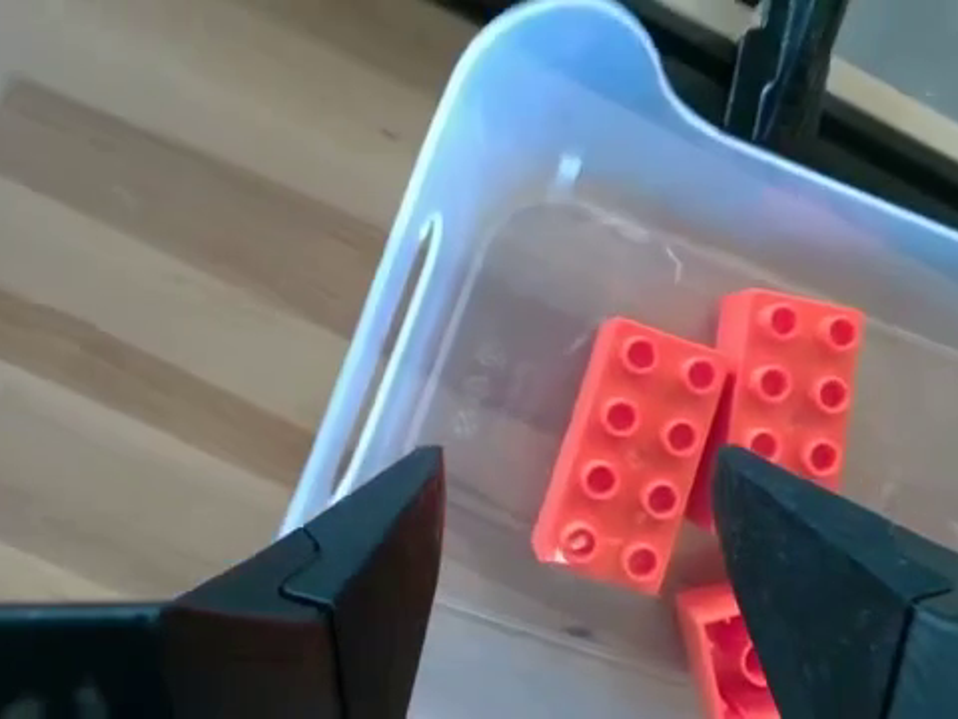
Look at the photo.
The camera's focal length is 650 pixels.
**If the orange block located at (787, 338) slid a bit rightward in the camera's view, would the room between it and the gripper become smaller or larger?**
larger

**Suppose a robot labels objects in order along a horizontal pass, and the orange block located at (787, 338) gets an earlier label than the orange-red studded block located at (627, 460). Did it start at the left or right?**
right

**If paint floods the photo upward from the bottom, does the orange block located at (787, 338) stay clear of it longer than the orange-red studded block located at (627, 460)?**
yes

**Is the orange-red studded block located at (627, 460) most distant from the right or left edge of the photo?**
left

